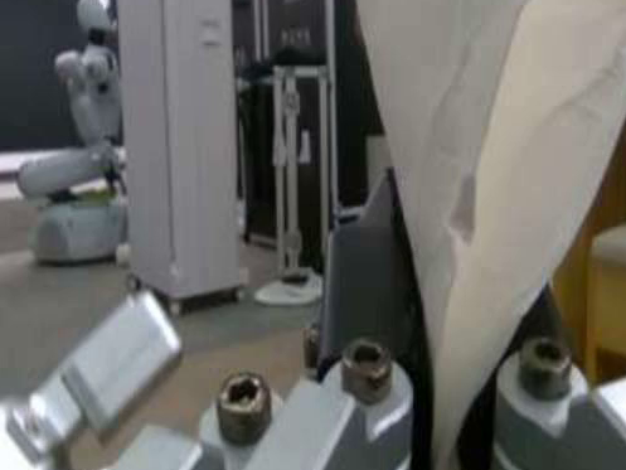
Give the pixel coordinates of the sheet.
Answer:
(513, 15)

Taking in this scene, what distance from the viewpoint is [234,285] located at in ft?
7.679

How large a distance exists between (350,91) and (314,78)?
15.27 inches

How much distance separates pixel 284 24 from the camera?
3.271m

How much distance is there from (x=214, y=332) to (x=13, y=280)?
1.375 meters

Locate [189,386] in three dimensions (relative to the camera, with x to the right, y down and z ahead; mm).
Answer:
(-323, 299, 1666)

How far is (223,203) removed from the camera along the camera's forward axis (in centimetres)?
231.3

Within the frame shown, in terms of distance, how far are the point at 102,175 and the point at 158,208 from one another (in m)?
1.033

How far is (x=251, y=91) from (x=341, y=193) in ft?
1.956

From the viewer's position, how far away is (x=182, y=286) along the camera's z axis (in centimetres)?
223.0

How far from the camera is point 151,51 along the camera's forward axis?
7.368ft

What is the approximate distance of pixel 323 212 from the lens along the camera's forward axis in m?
2.650

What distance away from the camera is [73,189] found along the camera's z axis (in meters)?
3.187

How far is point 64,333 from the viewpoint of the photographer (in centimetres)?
213.2

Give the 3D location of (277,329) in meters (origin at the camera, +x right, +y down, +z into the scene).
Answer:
(-0.109, 0.227, 2.003)
